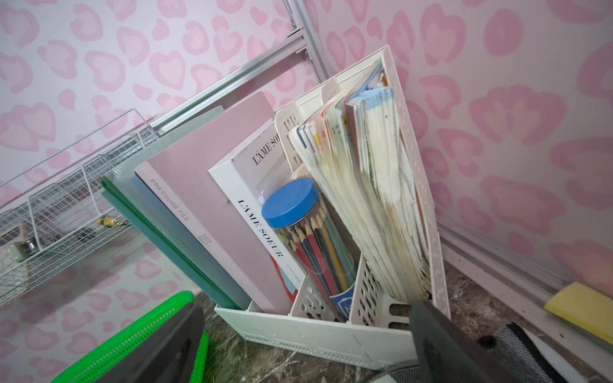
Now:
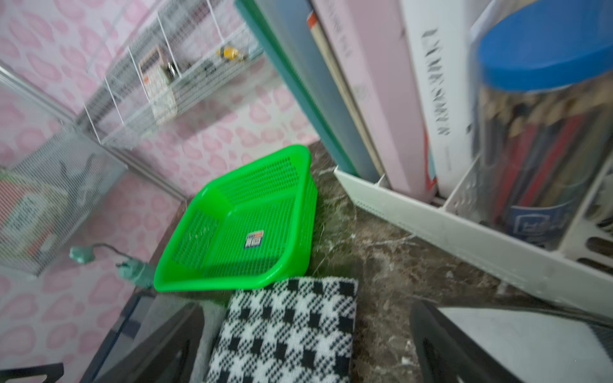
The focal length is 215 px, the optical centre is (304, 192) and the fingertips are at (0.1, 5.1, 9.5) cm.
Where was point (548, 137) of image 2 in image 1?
[307, 248]
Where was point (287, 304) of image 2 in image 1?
out of view
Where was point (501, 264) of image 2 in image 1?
[343, 350]
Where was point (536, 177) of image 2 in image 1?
[325, 273]
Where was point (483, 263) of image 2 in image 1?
[339, 355]
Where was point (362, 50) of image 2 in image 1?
[195, 216]
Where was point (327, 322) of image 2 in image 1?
out of view
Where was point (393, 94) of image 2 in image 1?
[231, 237]
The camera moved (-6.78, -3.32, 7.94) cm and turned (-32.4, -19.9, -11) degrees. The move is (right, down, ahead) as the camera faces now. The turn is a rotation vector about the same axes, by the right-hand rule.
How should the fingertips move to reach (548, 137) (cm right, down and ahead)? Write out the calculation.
In image 1: (307, 248)
Lens distortion: small
With the camera's turn undone = (307, 248) rotated by (32.4, 19.9, 11) degrees = (388, 130)
Shift in x = 388 − 548 = -160 px
Pixels from centre = 388 − 304 = 84 px
Depth = (focal length × move right − pixels from centre × move ahead) / shift = (215 × (-6.78) − 84 × 7.94) / (-160) = (-1457.7 − 666.96) / (-160) = -2124.66 / (-160) = 13.3 cm
Right of the camera ≈ 15.2 cm
Down from the camera ≈ -3.2 cm
Offset = (right, down, depth) − fingertips = (15.2, -3.2, 13.3) − (0.1, 5.1, 9.5) = (15.1, -8.3, 3.8) cm
Between the fingers? no
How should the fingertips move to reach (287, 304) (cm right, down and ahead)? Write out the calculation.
In image 1: out of view, so can't triangulate
Estimated depth ≈ 30.7 cm
Right of the camera ≈ -2.3 cm
Down from the camera ≈ 14.9 cm
Offset = (right, down, depth) − fingertips = (-2.3, 14.9, 30.7) − (0.1, 5.1, 9.5) = (-2.4, 9.8, 21.2) cm
Between the fingers? no
